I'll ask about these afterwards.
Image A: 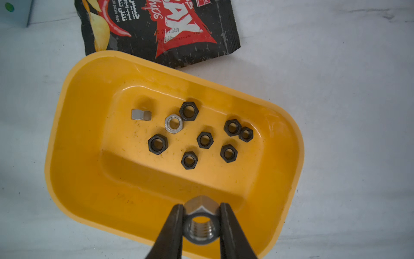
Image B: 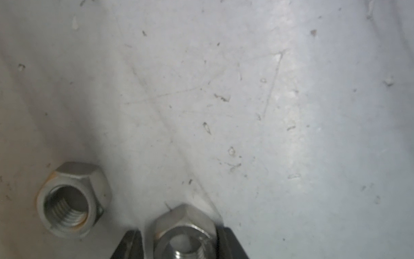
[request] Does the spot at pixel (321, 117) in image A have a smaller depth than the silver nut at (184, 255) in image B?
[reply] no
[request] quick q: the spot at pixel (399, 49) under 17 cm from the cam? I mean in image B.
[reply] yes
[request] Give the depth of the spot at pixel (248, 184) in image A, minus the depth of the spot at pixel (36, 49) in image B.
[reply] 13.5 cm
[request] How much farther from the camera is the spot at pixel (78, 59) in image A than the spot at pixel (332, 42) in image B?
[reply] 10.9 cm
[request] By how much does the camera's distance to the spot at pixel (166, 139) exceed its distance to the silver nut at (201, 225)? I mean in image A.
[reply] approx. 10.9 cm
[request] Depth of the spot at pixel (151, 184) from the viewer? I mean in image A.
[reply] approx. 20.8 cm
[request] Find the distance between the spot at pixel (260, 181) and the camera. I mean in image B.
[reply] approx. 9.8 cm
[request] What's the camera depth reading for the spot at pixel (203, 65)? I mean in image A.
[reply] approx. 20.1 cm
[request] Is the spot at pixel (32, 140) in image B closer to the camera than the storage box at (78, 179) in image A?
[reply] yes
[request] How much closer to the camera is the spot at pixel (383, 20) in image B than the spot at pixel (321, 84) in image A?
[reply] 11.1 cm
